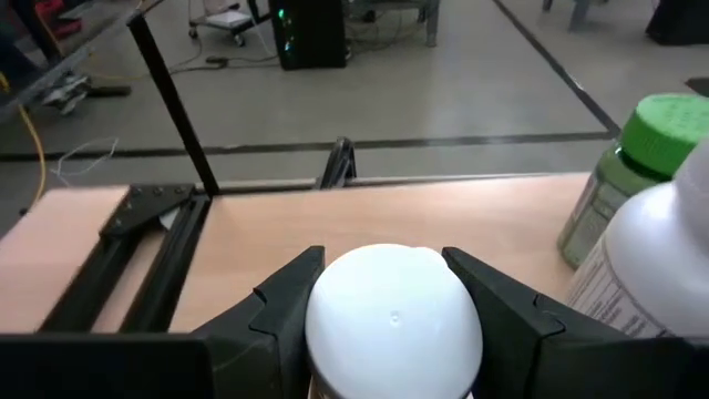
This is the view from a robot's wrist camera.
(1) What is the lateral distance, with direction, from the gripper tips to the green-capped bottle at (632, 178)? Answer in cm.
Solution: right: 12.6 centimetres
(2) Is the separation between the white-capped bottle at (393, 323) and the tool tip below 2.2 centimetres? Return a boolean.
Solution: false
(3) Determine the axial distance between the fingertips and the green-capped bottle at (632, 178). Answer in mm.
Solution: 74 millimetres
